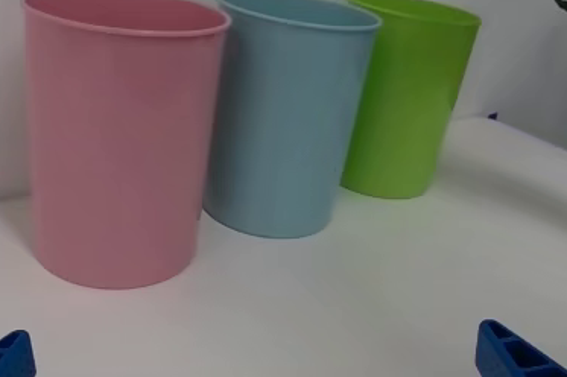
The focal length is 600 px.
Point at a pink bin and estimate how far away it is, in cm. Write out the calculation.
Position in the image: (119, 142)
Edges: (29, 131), (209, 148)
Span in pixels = sqrt((209 - 29)^2 + (148 - 131)^2) = 181 px
Real span ≈ 13.4 cm
Depth = focal length * real span / span in pixels = 600 * 13.4 / 181 = 44.4 cm
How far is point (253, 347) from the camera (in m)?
0.437
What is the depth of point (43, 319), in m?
0.433
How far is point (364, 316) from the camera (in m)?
0.485
